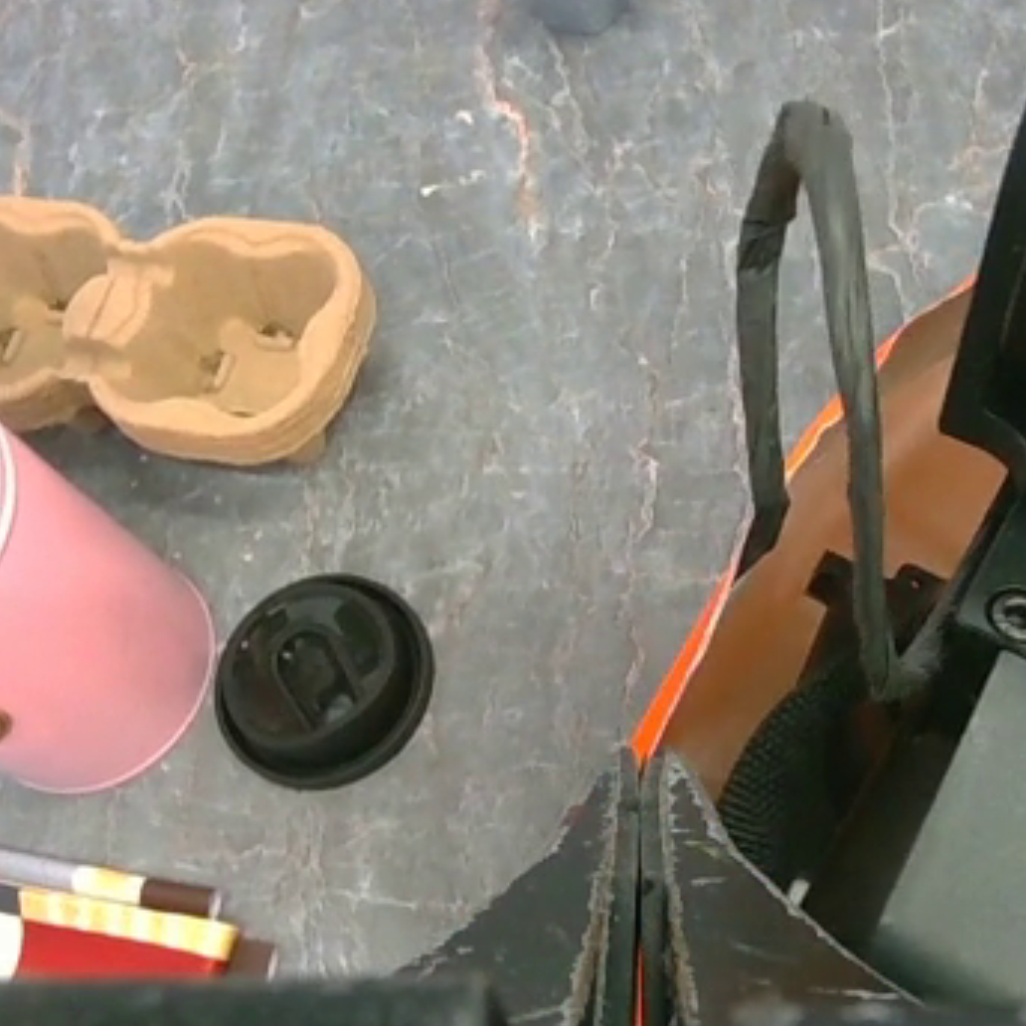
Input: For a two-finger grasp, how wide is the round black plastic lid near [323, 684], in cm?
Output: 8.4 centimeters
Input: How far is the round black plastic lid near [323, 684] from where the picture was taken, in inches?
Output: 17.8 inches
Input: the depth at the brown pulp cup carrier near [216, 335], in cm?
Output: 51.5 centimeters
